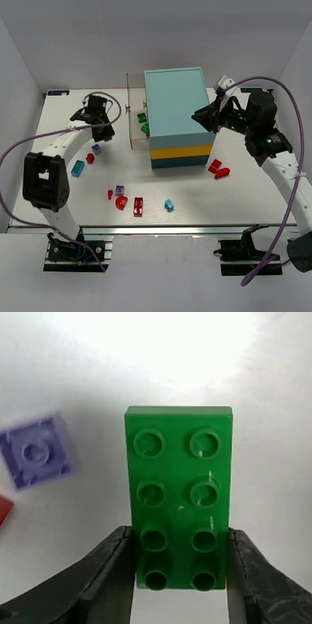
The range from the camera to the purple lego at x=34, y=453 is 0.222 meters.
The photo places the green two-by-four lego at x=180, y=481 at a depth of 0.137 meters.
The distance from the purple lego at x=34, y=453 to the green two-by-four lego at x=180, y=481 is 0.110 meters.
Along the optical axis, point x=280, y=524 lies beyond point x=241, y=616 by 0.168 meters.
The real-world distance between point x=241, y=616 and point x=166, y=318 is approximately 0.177 meters.
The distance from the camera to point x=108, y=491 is 0.248 meters.
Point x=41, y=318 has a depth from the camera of 0.225 meters.
